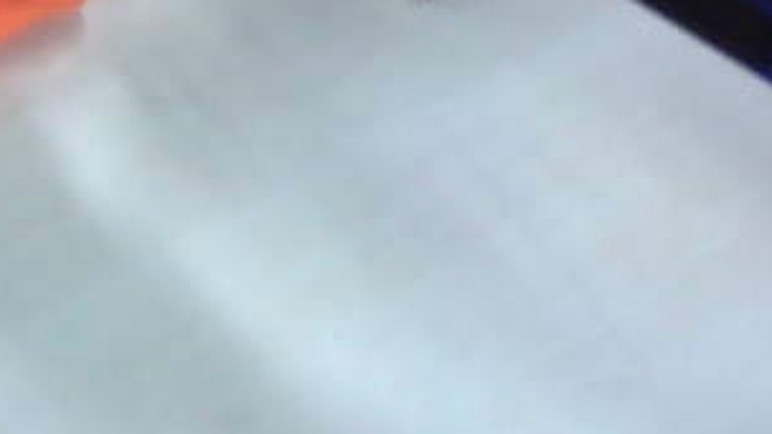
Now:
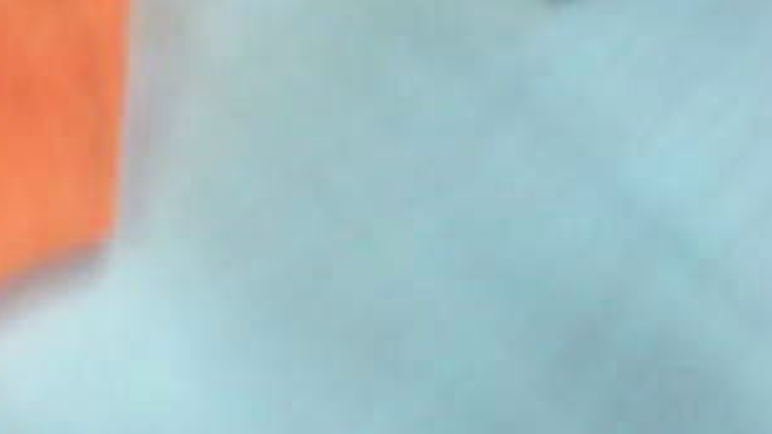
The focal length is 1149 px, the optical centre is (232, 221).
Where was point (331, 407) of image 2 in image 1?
[187, 214]
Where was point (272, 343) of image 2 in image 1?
[158, 174]
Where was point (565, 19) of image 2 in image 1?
[419, 12]
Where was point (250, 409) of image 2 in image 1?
[134, 207]
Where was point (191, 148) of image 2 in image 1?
[134, 60]
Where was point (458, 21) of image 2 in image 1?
[339, 6]
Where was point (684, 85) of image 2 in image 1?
[499, 62]
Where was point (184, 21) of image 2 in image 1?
out of view
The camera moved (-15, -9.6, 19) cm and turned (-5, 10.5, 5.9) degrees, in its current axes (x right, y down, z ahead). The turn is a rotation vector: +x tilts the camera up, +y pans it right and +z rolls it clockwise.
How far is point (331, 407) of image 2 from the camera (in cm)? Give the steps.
Same point in image 1: (187, 214)
Lens distortion: small
Without the rotation = (187, 214) rotated by (5, -10.5, -5.9) degrees = (-34, 128)
Disparity in x = -34 - 331 = -365 px
Pixels from centre = -34 - 232 = -266 px
Depth = (focal length * move right - pixels from centre * move ahead) / disparity = (1149 * (-15) - (-266) * 19) / (-365) = (-17235 - (-5054)) / (-365) = -12181 / (-365) = 33.4 cm
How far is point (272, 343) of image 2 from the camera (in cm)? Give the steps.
Same point in image 1: (158, 174)
Lens distortion: small
Without the rotation = (158, 174) rotated by (5, -10.5, -5.9) degrees = (-69, 89)
Disparity in x = -69 - 272 = -341 px
Pixels from centre = -69 - 232 = -301 px
Depth = (focal length * move right - pixels from centre * move ahead) / disparity = (1149 * (-15) - (-301) * 19) / (-341) = (-17235 - (-5719)) / (-341) = -11516 / (-341) = 33.8 cm
